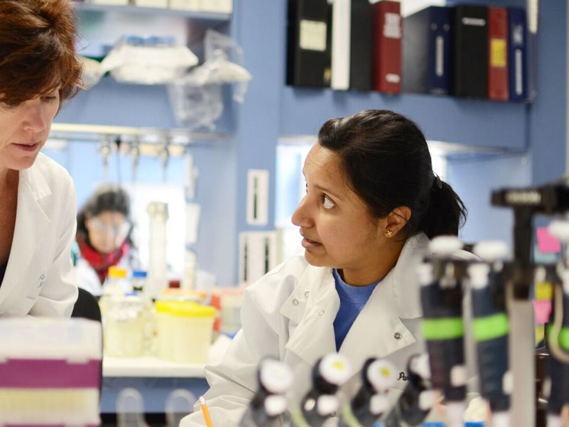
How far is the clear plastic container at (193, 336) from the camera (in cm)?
245.7
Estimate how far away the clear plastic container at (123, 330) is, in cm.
254.9
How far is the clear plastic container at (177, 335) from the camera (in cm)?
250.4
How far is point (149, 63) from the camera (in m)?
2.96
